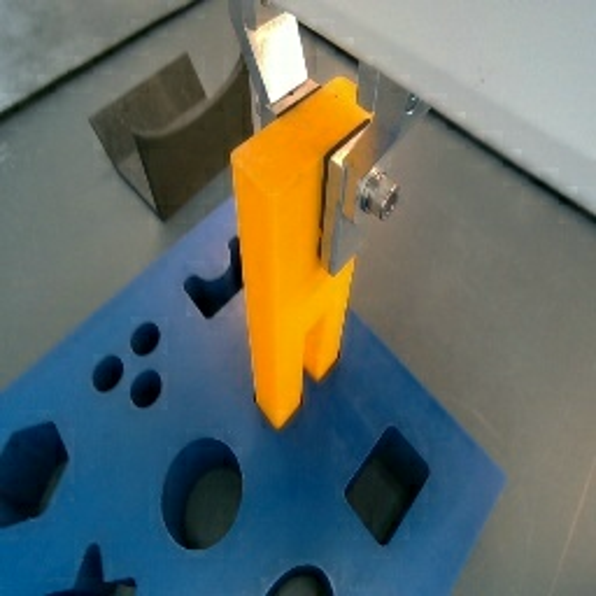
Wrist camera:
Q1. Is the spot at 243,306 less than 50 centimetres away from where the picture was taken? Format: JSON
A1. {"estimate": true}

Q2. distance camera the spot at 508,552
Answer in centimetres. Format: JSON
A2. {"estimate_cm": 22.3}

Q3. Give the 3D distance separating the spot at 122,469 and the spot at 110,206. Answer in centimetres. Format: JSON
A3. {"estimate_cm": 22.1}

Q4. Work out how far the spot at 122,469 is from the camera's viewpoint. Answer in centimetres. Format: JSON
A4. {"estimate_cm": 19.7}

Q5. Compute the norm of the vector from the spot at 524,562 to the spot at 275,543. Answer in centimetres. Format: JSON
A5. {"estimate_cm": 15.8}

